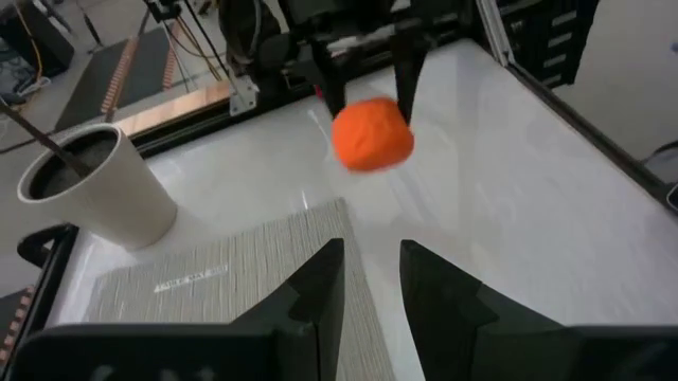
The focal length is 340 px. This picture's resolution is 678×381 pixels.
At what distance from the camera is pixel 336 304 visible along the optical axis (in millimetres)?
82

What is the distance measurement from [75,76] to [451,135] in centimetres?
386.0

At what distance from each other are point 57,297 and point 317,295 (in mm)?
560

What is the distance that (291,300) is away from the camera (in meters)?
0.067

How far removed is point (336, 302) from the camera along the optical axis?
8.2 cm

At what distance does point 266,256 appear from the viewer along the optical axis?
0.413 m

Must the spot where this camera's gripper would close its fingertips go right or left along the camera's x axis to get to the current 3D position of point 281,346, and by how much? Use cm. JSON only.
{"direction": "left", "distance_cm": 1.7}

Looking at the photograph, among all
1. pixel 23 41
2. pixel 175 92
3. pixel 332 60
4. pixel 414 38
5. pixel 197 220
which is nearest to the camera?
pixel 414 38

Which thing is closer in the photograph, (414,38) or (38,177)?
(414,38)

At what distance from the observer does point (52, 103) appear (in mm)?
2894

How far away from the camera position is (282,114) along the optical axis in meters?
0.585

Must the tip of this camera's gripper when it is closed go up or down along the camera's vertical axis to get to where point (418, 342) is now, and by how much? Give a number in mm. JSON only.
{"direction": "down", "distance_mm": 20}

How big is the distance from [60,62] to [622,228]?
4338 millimetres

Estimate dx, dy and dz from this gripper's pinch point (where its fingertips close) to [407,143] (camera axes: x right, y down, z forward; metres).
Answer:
(0.045, -0.062, 0.181)

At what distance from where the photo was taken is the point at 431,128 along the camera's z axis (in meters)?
0.474

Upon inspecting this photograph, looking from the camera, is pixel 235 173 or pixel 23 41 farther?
pixel 23 41

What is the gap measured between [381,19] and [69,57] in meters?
4.273

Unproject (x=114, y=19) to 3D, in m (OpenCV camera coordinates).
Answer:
(-2.514, -1.928, 3.754)

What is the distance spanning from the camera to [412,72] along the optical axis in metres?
0.290

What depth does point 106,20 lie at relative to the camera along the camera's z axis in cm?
380.4

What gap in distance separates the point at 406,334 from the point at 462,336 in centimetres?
27.6

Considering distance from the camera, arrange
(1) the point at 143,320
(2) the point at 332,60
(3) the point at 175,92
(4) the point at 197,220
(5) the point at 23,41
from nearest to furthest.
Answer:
1. (2) the point at 332,60
2. (1) the point at 143,320
3. (4) the point at 197,220
4. (3) the point at 175,92
5. (5) the point at 23,41

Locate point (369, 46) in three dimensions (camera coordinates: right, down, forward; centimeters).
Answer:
(4.5, -24.8, 57.5)

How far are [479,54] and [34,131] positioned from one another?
605mm

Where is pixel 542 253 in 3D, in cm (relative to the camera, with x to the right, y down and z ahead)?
(19.5, 5.8, 33.1)

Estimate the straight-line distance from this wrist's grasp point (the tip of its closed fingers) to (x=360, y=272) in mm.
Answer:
268

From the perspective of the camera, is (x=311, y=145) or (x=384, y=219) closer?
(x=384, y=219)
